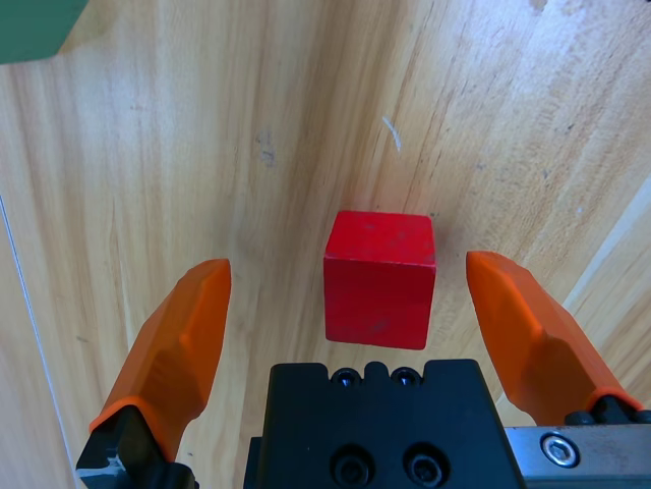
Query: If the red cube @ <380, 257> and the teal-green cube @ <35, 25> traded places in a tray, with the red cube @ <380, 257> moving to where the teal-green cube @ <35, 25> is, which way in the image would the red cube @ <380, 257> move, left or right?
a. right
b. left
Result: b
Query: Sliding the camera sideways to get the teal-green cube @ <35, 25> out of the shot quickest, which way should it move, left or right?
a. right
b. left
Result: a
Query: In a top-to-bottom list of what's in the photo, would the teal-green cube @ <35, 25> be placed ahead of the red cube @ <380, 257>?
a. no
b. yes
Result: b
